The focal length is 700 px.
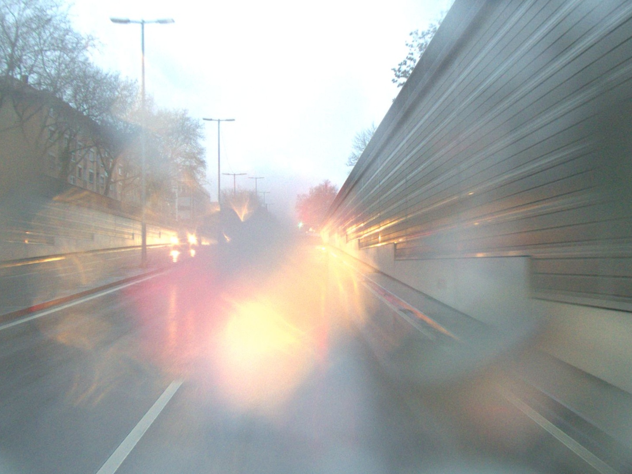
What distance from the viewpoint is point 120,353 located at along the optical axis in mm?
8929

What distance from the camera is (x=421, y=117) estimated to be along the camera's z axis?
54.7ft

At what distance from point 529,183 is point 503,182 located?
3.47 feet

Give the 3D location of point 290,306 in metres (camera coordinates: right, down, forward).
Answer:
(-0.88, 2.29, 24.32)

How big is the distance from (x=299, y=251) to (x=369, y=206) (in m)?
5.25

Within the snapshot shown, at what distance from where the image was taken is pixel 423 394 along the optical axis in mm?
7009

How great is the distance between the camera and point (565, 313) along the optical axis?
779 cm

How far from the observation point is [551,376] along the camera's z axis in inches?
280

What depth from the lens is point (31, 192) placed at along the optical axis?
36.3 metres

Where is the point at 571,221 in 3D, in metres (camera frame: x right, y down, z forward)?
(2.80, -0.16, 7.73)

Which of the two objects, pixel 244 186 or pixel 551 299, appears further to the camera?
pixel 244 186

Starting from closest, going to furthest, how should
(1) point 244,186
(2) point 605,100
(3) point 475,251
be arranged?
(2) point 605,100, (3) point 475,251, (1) point 244,186

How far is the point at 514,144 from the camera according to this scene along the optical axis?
9.66 meters

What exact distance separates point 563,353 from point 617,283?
149 cm

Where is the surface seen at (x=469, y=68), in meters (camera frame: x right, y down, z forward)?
(2.66, -2.79, 12.18)

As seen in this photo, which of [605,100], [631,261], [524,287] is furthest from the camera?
[524,287]

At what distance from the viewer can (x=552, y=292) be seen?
8.33 m

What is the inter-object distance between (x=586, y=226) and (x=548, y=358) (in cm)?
170

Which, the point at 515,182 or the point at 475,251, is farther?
the point at 475,251

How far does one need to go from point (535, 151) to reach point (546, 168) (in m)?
0.39

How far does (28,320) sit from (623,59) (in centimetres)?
976

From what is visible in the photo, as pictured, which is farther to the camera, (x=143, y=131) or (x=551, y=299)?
(x=143, y=131)

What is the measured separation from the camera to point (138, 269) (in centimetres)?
2472
